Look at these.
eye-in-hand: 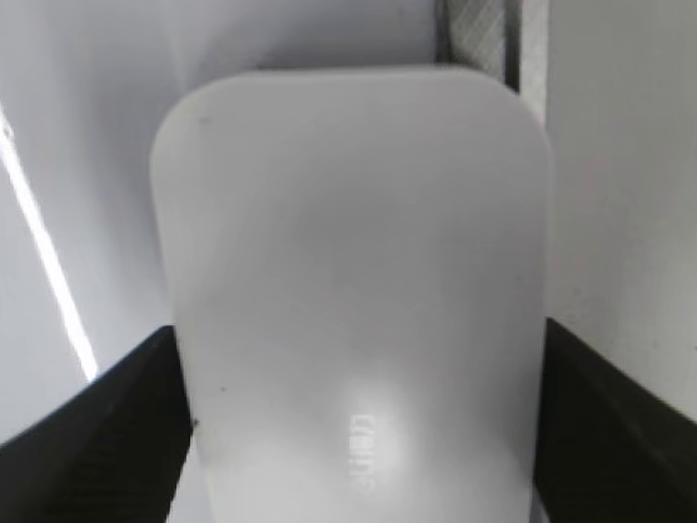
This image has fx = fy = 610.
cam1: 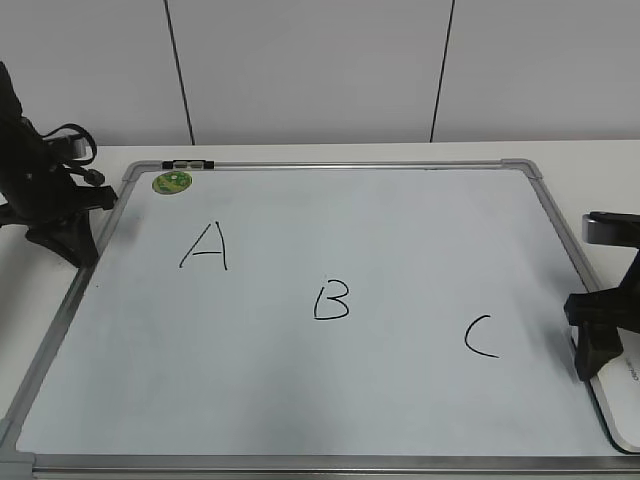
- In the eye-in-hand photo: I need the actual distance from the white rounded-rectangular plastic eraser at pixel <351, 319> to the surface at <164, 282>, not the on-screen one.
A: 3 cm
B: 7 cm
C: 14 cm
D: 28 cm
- B
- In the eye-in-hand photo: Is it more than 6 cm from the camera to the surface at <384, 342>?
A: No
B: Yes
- B
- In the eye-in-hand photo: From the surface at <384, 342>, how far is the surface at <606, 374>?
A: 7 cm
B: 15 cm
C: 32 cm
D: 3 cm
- D
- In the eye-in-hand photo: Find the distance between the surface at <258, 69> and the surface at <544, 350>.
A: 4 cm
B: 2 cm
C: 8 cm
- C
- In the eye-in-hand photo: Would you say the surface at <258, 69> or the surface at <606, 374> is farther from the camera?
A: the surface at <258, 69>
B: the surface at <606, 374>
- A
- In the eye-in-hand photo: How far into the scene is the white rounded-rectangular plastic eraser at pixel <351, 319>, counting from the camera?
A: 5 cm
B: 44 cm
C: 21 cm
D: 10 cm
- D
